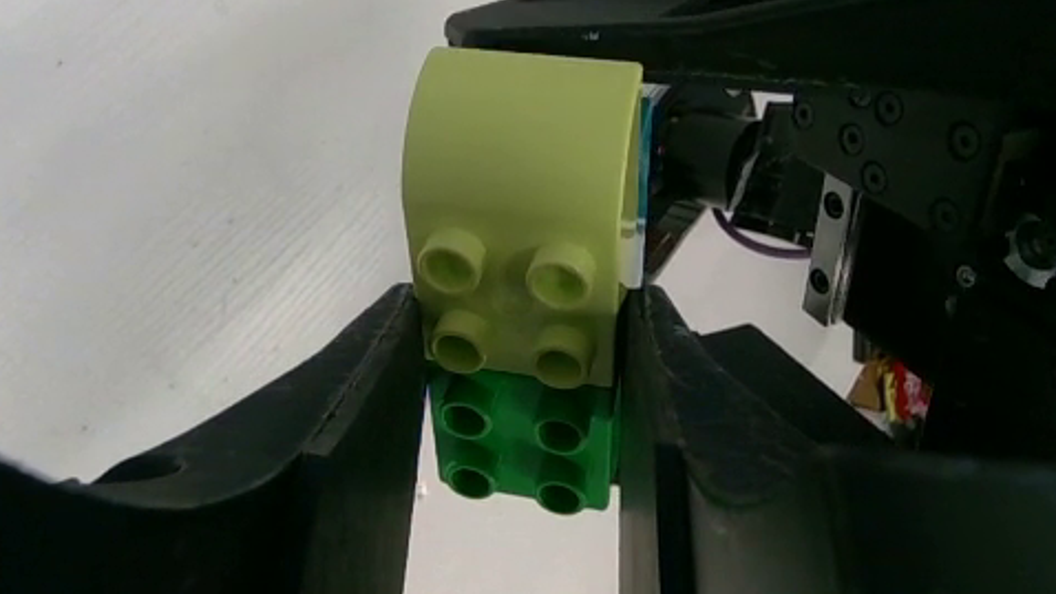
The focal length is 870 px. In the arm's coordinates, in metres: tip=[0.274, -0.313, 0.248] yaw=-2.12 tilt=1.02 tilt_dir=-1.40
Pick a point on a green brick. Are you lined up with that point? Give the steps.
Green brick: pixel (513, 436)
Spot straight below the gripper: (8, 137)
Offset right in the image ≈ -0.011 m (measured parallel to the ground, though from here the point appears right of the landing spot)
Offset up in the image ≈ -0.017 m
Image right, in the arm's axes = (cos(yaw), sin(yaw)) = (cos(-2.12), sin(-2.12)) = (-0.522, -0.853)
Image up, in the arm's axes = (-sin(yaw), cos(yaw)) = (0.853, -0.522)
Move = offset right × image right + offset up × image up = -0.011 × (-0.522, -0.853) + (-0.017) × (0.853, -0.522) = (-0.009, 0.018) m
Target = tip + move = (0.274, -0.313) + (-0.009, 0.018) = (0.265, -0.295) m
Length of the move = √((-0.009)² + 0.018²) = 0.02012 m
Lined up (within 0.02 m)? 0.02012 ≥ 0.02, so no
